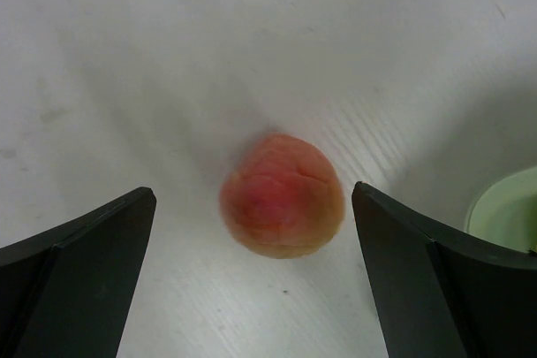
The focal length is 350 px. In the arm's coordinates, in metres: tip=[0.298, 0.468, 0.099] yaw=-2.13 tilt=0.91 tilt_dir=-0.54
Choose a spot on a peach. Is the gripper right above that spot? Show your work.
Peach: at (283, 196)
Going straight down, the gripper lands at: (255, 189)
Gap right in the image ≈ 0.014 m
Gap up in the image ≈ -0.003 m
Image right, in the arm's axes = (cos(yaw), sin(yaw)) = (cos(-2.13), sin(-2.13)) = (-0.531, -0.848)
Image up, in the arm's axes = (-sin(yaw), cos(yaw)) = (0.848, -0.531)
Move = gap right × image right + gap up × image up = 0.014 × (-0.531, -0.848) + (-0.003) × (0.848, -0.531) = (-0.010, -0.010) m
New position = tip + move = (0.298, 0.468) + (-0.010, -0.010) = (0.288, 0.458) m
Distance to move = √((-0.010)² + (-0.010)²) = 0.014 m
Lined up (within 0.02 m)? 0.014 < 0.02, so yes
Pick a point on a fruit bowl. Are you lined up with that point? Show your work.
Fruit bowl: at (510, 207)
Going straight down, the gripper lands at: (255, 189)
Gap right in the image ≈ 0.137 m
Gap up in the image ≈ -0.012 m
Image right, in the arm's axes = (cos(yaw), sin(yaw)) = (cos(-2.13), sin(-2.13)) = (-0.531, -0.848)
Image up, in the arm's axes = (-sin(yaw), cos(yaw)) = (0.848, -0.531)
Move = gap right × image right + gap up × image up = 0.137 × (-0.531, -0.848) + (-0.012) × (0.848, -0.531) = (-0.083, -0.110) m
New position = tip + move = (0.298, 0.468) + (-0.083, -0.110) = (0.215, 0.358) m
Distance to move = √((-0.083)² + (-0.110)²) = 0.138 m
Lined up (within 0.02 m)? 0.138 ≥ 0.02, so no
